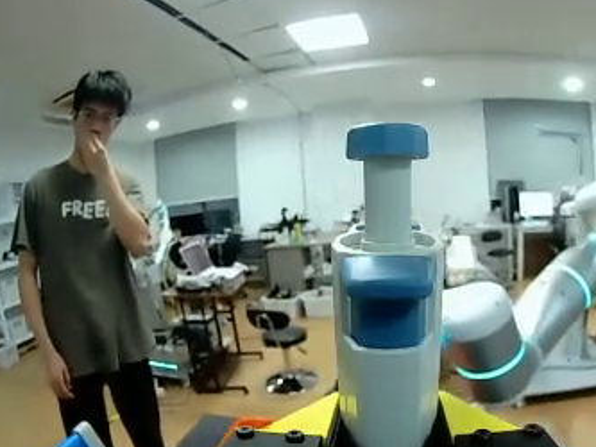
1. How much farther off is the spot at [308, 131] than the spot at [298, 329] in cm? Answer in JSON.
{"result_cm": 298}
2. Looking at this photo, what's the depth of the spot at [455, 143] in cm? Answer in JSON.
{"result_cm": 489}
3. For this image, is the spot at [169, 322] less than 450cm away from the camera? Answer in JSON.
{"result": true}
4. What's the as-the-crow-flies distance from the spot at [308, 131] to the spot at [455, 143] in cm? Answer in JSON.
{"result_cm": 210}
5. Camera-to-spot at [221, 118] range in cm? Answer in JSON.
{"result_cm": 553}
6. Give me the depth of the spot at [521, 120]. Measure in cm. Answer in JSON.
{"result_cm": 459}
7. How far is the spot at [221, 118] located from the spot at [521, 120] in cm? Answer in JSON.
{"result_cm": 439}
